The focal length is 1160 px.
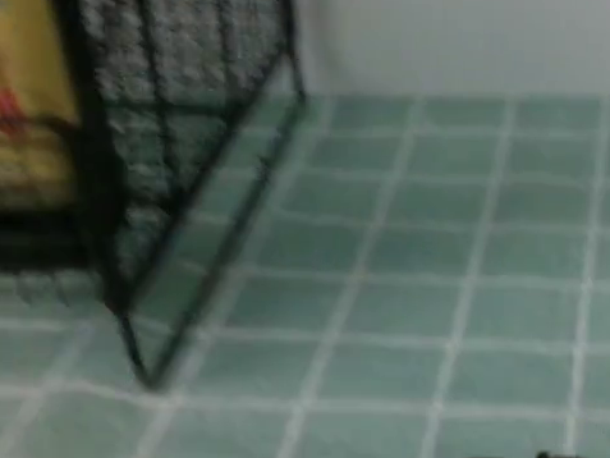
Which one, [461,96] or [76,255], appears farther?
[461,96]

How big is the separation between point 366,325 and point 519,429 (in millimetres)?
86

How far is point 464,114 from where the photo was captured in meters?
0.591

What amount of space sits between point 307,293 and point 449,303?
0.195 ft

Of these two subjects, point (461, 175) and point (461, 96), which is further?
point (461, 96)

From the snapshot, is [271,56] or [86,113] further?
[271,56]

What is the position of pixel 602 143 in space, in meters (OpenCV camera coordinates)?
(0.143, -0.042, 0.548)

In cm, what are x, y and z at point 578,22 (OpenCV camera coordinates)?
(13.7, -10.5, 57.3)

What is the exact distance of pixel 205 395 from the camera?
436 millimetres

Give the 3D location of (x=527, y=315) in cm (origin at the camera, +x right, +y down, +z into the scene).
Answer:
(8.6, 3.4, 44.7)

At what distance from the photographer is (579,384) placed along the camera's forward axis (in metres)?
0.409

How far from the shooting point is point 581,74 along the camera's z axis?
23.22 inches

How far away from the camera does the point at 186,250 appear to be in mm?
518

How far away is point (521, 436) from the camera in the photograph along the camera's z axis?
0.393 m

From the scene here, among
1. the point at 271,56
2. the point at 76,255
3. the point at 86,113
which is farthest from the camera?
the point at 271,56

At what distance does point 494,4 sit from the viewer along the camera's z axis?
0.579 m

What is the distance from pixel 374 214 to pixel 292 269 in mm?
52

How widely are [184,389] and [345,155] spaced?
17.4cm

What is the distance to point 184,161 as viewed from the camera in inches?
20.42

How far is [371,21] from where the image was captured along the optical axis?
60.3 cm

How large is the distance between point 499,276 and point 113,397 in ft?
0.516

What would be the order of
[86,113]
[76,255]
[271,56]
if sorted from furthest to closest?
[271,56], [76,255], [86,113]

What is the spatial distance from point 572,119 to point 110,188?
9.86 inches
